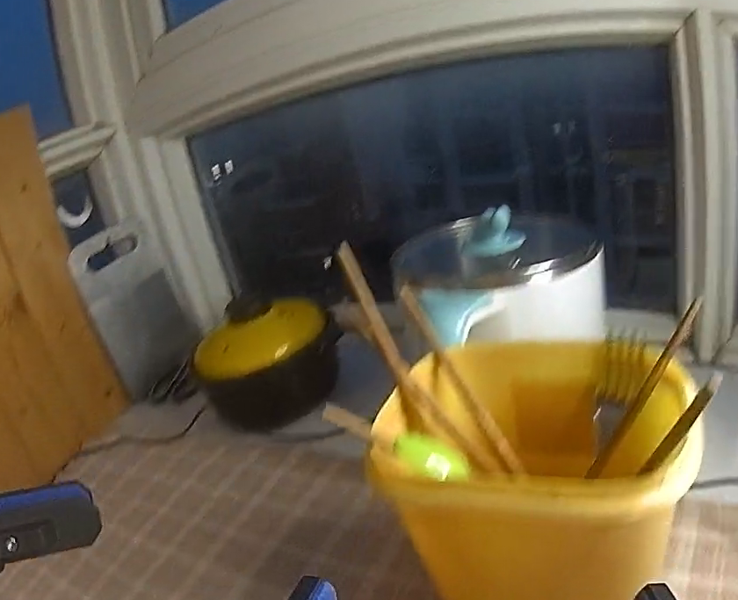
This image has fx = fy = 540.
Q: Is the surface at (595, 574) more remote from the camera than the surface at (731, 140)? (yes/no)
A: No
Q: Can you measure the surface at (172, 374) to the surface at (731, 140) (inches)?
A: 28.6
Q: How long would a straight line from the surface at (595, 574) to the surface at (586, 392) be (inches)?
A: 4.2
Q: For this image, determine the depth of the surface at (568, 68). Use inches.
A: 18.7
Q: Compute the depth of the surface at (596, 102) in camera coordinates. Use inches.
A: 18.8
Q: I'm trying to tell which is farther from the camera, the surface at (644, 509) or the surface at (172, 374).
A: surface at (172, 374)
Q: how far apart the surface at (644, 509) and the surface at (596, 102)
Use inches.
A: 17.1
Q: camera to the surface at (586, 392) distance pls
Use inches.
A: 10.6
